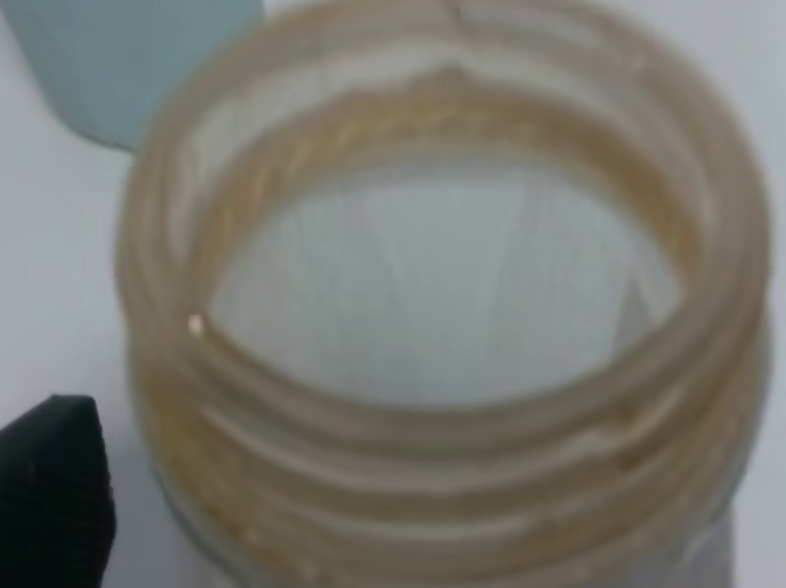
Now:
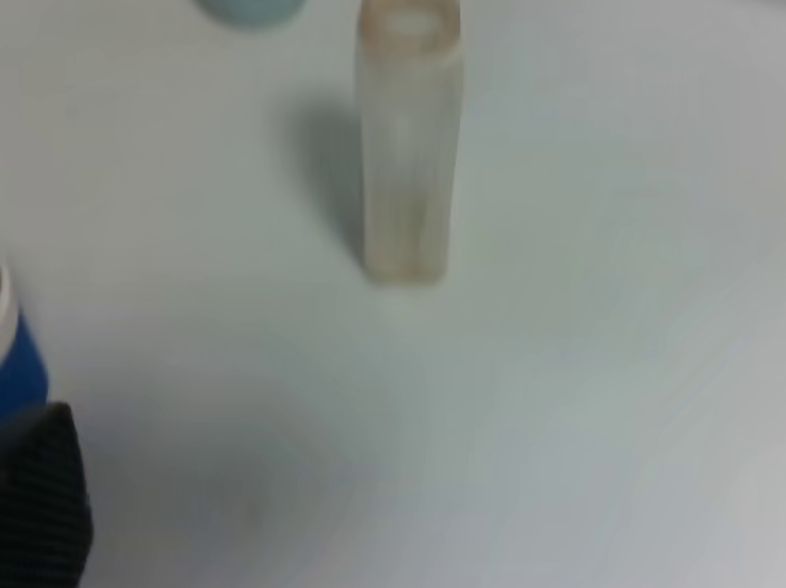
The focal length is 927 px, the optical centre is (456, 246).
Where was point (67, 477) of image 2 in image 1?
on the gripper
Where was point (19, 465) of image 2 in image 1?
on the gripper
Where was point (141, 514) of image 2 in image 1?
out of view
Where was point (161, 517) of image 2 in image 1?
out of view
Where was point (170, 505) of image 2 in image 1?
out of view
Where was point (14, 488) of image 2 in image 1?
on the gripper
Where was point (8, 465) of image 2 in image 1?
on the gripper
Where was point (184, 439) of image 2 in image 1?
out of view
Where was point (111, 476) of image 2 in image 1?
out of view
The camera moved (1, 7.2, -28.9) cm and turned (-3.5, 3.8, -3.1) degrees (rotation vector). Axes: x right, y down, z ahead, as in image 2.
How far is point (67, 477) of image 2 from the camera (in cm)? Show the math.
Same point in image 1: it moves with the camera, so can't triangulate
Depth: about 11.1 cm
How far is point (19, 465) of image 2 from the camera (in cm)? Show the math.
Same point in image 1: it moves with the camera, so can't triangulate
Depth: about 9.9 cm
